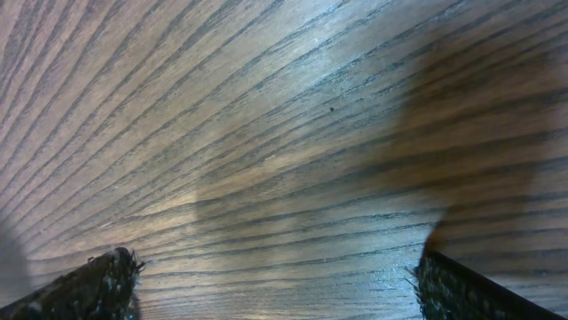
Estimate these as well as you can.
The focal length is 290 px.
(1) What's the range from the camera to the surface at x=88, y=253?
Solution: It's about 17.7cm away.
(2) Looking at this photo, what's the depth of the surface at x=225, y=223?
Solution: 12.5cm.
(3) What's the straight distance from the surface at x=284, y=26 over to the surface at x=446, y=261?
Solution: About 8.6cm, straight-line.
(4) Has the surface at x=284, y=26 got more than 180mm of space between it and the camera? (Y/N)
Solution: N
